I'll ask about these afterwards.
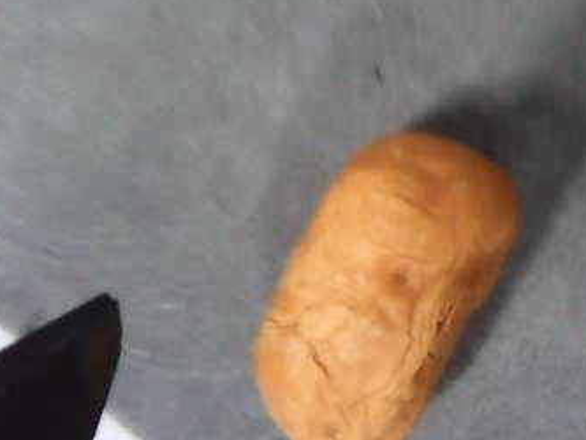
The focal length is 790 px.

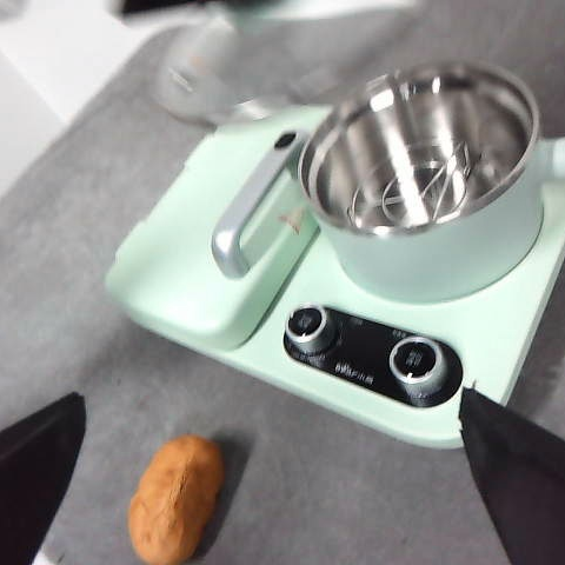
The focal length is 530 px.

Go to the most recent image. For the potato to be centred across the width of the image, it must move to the right.
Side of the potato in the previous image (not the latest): right.
